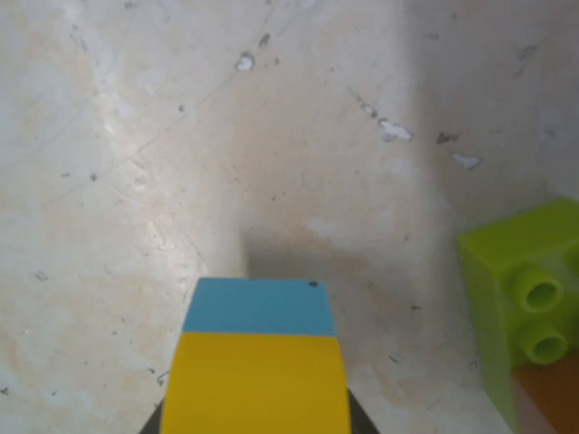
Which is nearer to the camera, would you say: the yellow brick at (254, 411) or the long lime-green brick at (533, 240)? The yellow brick, I think.
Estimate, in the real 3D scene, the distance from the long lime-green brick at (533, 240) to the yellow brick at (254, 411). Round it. About 3 in.
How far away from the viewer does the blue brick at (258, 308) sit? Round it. Maybe 3 in.
